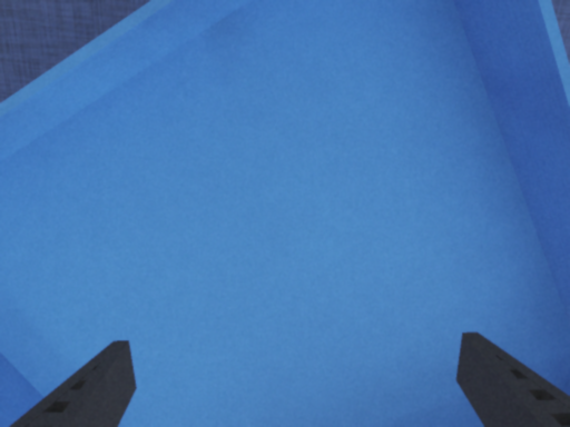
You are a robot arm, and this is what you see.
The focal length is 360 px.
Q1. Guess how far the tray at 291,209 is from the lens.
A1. 6.4 inches.

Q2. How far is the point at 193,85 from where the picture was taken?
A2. 5.8 inches.

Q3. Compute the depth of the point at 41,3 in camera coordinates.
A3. 5.5 inches.

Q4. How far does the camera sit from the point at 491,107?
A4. 5.8 inches.

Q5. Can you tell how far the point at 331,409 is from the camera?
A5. 7.9 inches.

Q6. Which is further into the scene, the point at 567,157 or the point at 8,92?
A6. The point at 8,92.

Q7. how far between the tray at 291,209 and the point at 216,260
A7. 1.7 inches.

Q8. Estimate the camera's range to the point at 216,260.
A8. 6.8 inches.

